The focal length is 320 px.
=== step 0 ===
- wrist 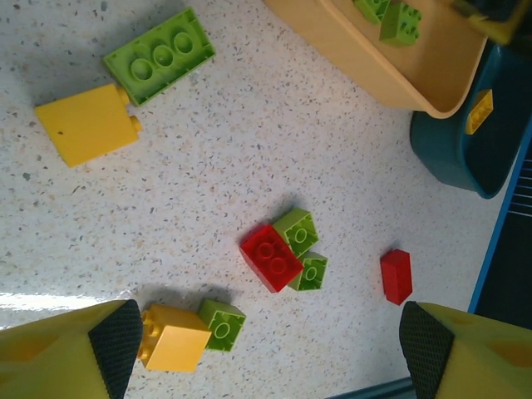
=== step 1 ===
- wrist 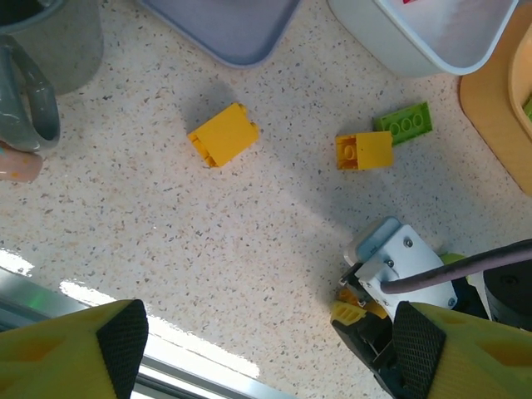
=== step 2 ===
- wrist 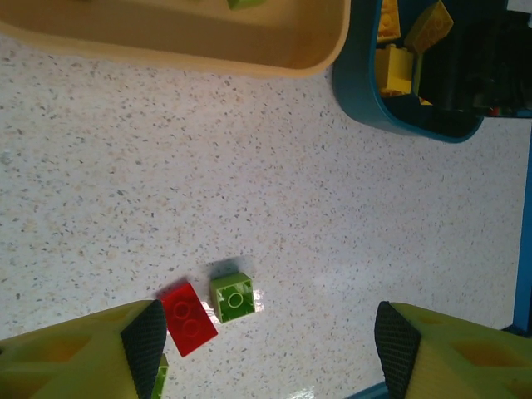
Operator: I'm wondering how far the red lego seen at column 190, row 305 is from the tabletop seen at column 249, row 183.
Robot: Close to 11.5 centimeters.
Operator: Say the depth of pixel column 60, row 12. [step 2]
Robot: Pixel column 60, row 12 sits about 21.1 centimeters away.
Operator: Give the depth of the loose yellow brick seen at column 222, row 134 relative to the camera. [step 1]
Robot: The loose yellow brick seen at column 222, row 134 sits about 23.0 centimeters away.
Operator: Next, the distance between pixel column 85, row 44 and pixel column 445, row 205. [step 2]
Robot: About 42.1 centimeters.
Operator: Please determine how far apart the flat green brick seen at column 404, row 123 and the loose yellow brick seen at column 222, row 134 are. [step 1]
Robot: Looks like 19.5 centimeters.
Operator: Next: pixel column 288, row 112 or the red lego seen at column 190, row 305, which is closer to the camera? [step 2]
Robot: Looks like the red lego seen at column 190, row 305.
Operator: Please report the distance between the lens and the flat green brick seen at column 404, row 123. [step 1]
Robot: Its depth is about 32.2 centimeters.
